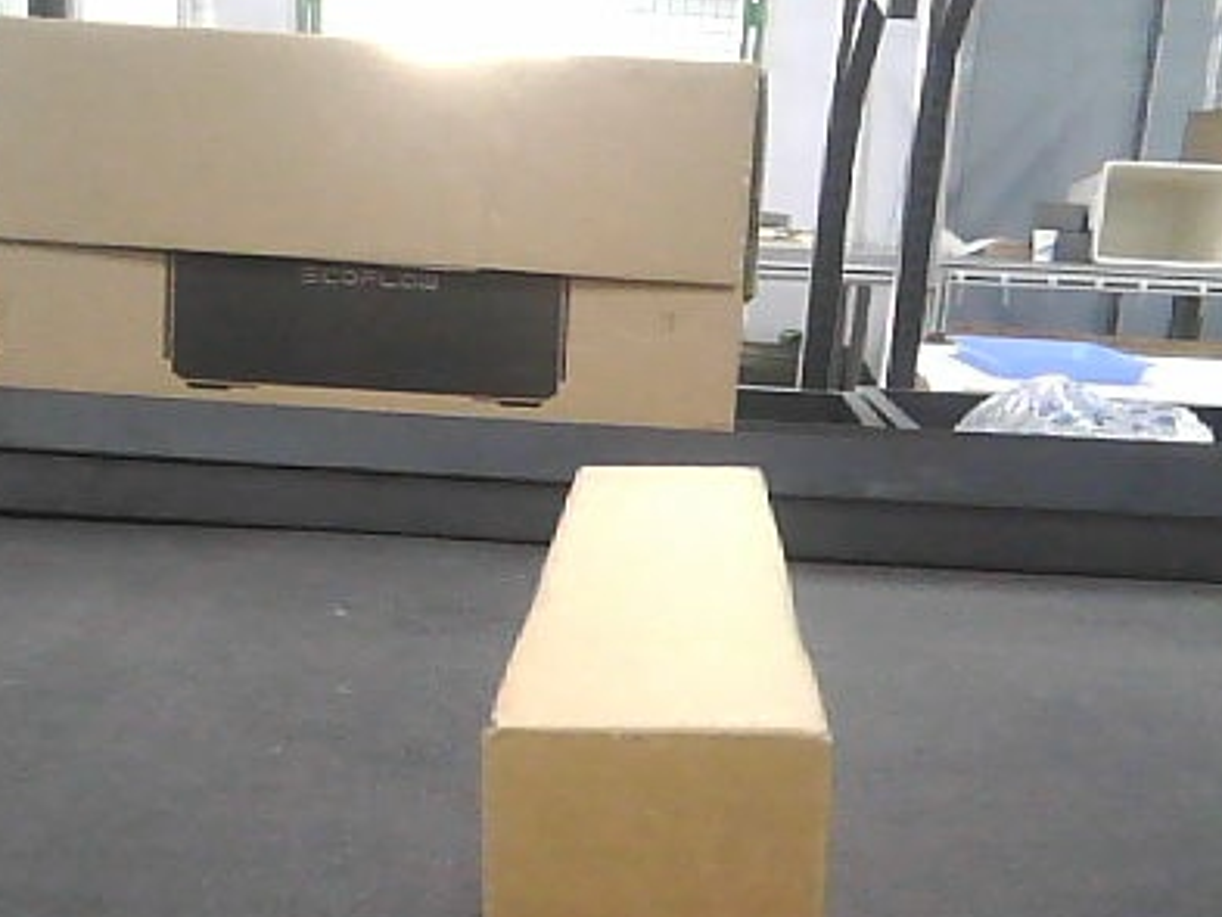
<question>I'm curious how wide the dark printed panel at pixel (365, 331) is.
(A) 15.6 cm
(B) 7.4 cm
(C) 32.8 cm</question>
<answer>B</answer>
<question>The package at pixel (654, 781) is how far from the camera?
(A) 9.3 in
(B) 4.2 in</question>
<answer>A</answer>
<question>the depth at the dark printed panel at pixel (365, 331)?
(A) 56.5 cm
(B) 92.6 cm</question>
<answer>B</answer>
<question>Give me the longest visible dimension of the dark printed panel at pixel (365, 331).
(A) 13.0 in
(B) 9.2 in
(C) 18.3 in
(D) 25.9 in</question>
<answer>B</answer>
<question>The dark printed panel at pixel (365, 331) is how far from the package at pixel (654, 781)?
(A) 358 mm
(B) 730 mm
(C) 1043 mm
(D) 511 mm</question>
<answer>B</answer>
